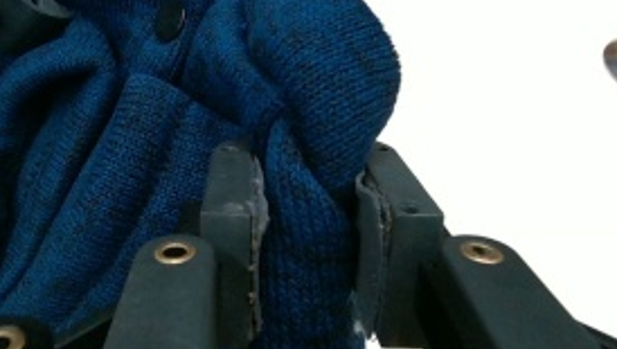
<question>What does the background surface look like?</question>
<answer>It is a plain, bright white surface.</answer>
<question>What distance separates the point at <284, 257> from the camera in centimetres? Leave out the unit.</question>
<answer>8.8</answer>
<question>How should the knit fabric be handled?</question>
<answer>Grip a fold gently, avoiding snags</answer>
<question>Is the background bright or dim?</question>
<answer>Very bright, nearly overexposed</answer>
